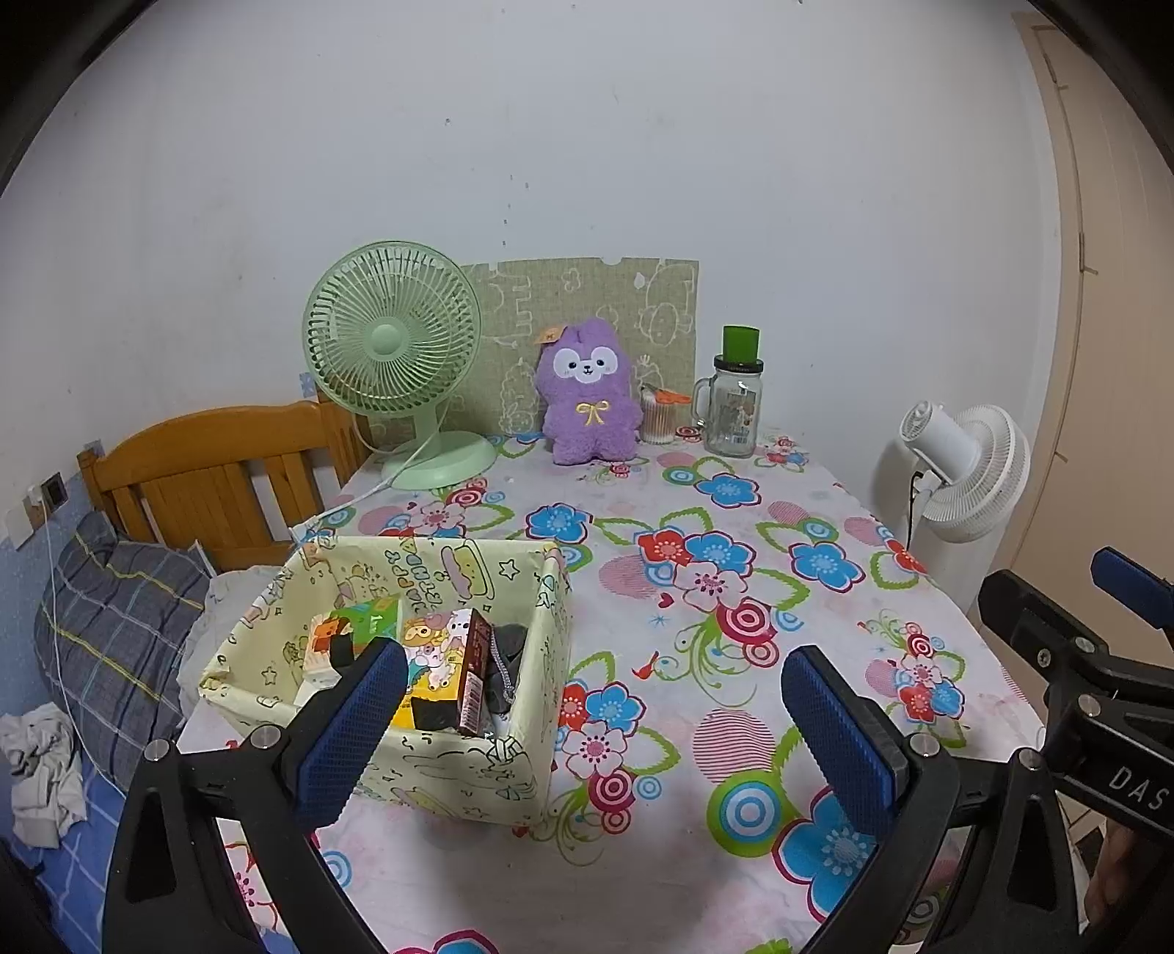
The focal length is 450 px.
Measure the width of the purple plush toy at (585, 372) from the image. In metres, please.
0.122 metres

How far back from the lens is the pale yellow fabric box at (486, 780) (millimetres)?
174 millimetres

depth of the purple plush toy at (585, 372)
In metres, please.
0.609 metres

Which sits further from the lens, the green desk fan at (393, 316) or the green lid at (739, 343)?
the green lid

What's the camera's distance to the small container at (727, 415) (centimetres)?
61.5 centimetres

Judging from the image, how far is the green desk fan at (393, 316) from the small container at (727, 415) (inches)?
18.1 inches

